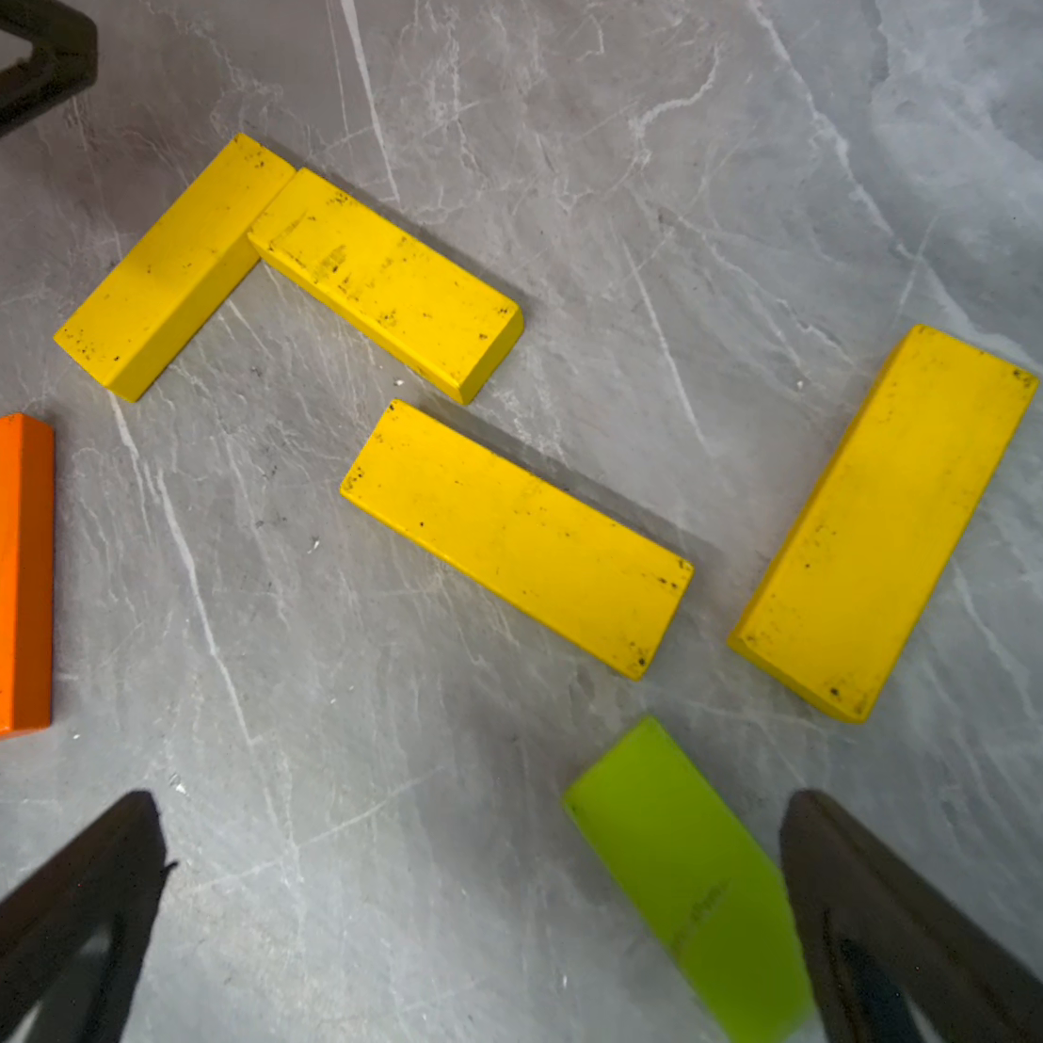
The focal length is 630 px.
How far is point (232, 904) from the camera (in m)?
0.161
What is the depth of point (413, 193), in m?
0.216
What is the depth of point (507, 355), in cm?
19.2
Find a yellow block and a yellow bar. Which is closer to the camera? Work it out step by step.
Yellow block: at (826, 625), depth ~ 14.6 cm
Yellow bar: at (173, 280), depth ~ 20.3 cm
Compare the depths: 14.6 < 20.3
Closer: yellow block
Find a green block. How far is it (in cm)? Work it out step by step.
Position in the image: (694, 872)
Edge pixels: (649, 926), (759, 847)
Apparent span = sqrt((759 - 649)**2 + (926 - 847)**2) = 135 px
Actual span ~ 2.8 cm
Distance = focal length * actual span / apparent span = 630 * 2.8 / 135 = 13.1 cm
